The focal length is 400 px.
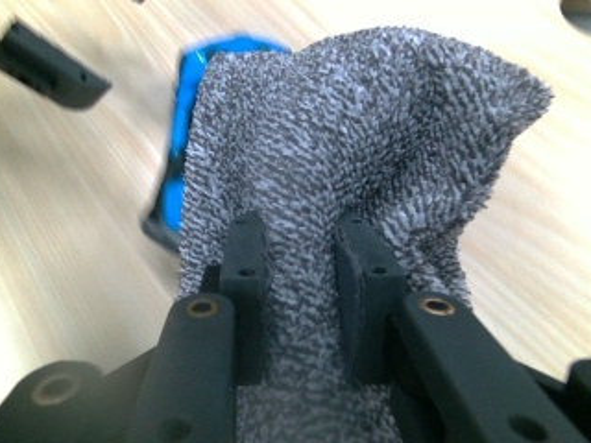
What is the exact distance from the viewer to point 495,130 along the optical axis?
9.4cm

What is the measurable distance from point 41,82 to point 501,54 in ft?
0.852

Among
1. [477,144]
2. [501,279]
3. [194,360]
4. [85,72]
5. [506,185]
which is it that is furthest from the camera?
[506,185]

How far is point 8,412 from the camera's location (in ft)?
0.156

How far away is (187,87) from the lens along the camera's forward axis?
0.215 m

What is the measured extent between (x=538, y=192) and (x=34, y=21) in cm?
34.4

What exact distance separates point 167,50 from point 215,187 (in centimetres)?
19.7

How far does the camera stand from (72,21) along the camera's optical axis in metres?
0.271

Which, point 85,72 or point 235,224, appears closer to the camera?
point 235,224

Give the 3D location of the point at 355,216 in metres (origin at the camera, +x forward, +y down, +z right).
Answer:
(0.097, -0.001, 0.014)

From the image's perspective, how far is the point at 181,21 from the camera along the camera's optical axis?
27.1 cm

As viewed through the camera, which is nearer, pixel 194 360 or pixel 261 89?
pixel 194 360

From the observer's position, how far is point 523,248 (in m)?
0.208

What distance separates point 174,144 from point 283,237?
0.413 ft

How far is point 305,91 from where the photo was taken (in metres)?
0.103

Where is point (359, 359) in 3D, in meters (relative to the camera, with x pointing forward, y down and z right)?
(0.075, 0.025, 0.012)

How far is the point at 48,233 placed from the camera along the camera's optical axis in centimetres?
20.5
